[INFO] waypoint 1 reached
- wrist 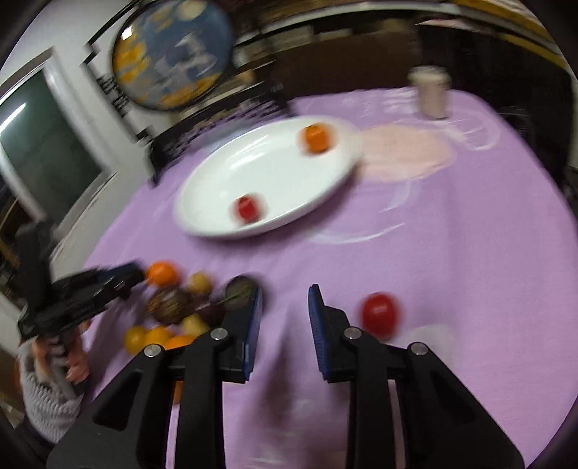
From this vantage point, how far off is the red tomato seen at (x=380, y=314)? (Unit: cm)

12.0

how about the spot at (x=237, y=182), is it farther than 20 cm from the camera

yes

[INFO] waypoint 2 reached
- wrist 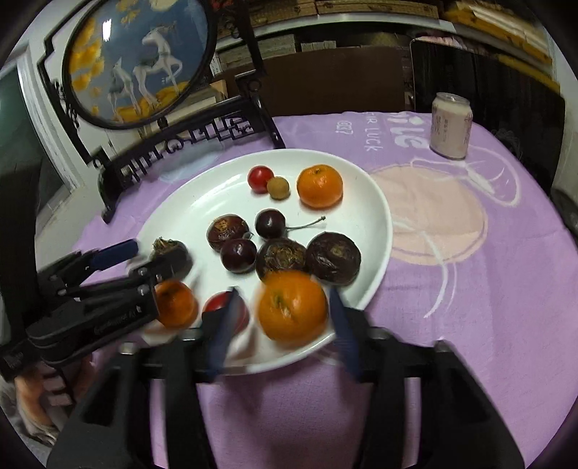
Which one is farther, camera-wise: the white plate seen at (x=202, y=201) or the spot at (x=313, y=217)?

white plate seen at (x=202, y=201)

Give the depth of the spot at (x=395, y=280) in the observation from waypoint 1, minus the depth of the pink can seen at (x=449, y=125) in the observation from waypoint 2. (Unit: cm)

-5.8

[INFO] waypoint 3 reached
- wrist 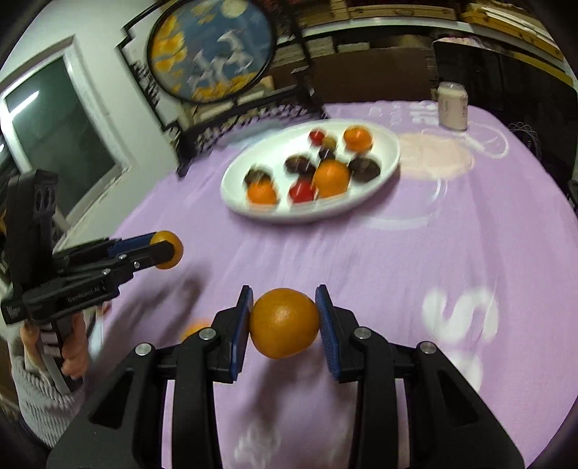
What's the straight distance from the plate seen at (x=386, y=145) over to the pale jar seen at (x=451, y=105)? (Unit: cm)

19.7

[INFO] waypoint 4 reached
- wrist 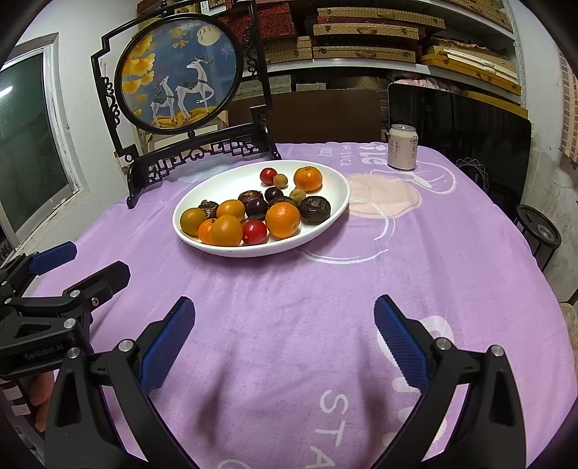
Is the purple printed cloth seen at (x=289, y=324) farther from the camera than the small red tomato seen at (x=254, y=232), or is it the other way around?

small red tomato

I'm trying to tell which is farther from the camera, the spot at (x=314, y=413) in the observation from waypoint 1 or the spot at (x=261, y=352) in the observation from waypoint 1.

spot at (x=261, y=352) in the observation from waypoint 1

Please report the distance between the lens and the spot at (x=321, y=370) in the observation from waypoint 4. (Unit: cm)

14.5

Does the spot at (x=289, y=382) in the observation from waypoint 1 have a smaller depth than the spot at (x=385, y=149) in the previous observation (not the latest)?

yes

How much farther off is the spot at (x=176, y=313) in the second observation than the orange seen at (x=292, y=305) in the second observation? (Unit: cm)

3.9

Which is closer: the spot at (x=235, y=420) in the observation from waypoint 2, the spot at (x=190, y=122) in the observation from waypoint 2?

spot at (x=235, y=420) in the observation from waypoint 2

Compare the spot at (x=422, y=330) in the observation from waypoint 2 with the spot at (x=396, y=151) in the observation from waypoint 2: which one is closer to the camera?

spot at (x=422, y=330) in the observation from waypoint 2

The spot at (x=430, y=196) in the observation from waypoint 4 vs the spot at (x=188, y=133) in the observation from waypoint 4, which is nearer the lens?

spot at (x=430, y=196) in the observation from waypoint 4

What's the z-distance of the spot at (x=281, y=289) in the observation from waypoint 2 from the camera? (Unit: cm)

11.4

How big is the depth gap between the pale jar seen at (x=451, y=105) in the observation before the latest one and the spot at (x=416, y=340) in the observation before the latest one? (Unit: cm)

14.1

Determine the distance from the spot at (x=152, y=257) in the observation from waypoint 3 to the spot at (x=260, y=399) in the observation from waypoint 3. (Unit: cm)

14.1

